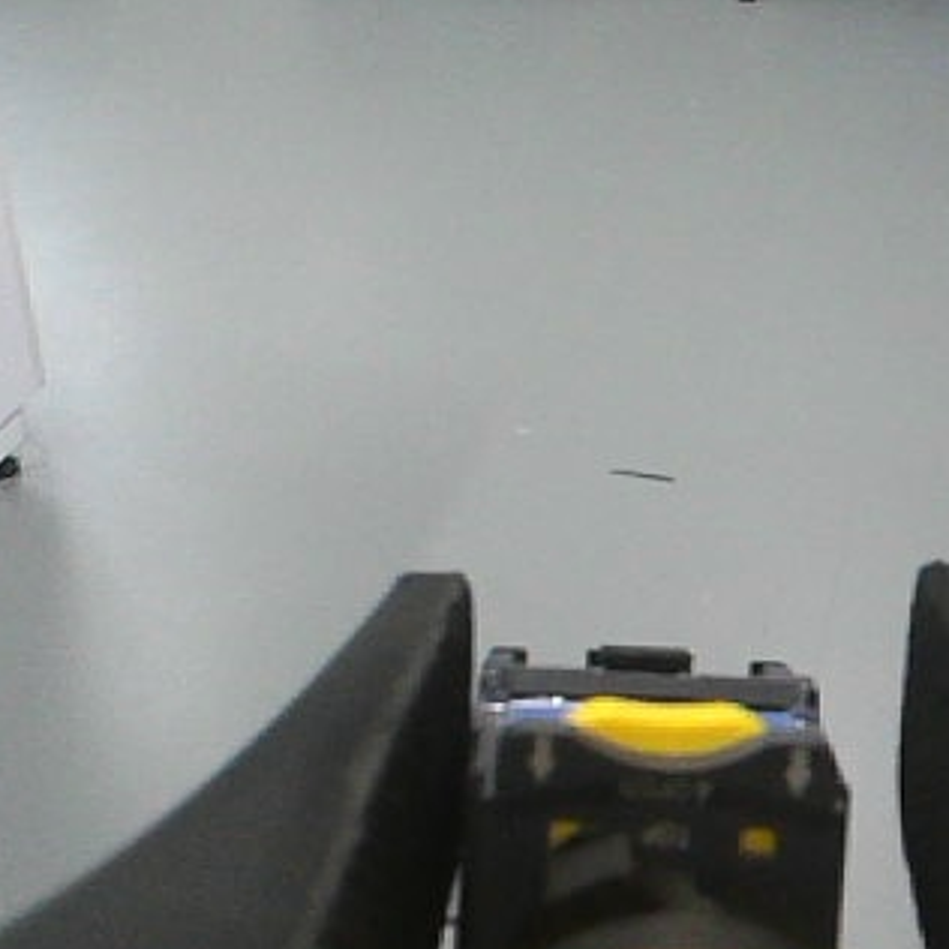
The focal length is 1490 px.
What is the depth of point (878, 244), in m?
2.649
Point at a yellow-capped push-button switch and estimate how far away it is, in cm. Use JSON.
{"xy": [662, 731], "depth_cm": 10.4}
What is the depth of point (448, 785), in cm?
10.9
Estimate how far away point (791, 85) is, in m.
3.398
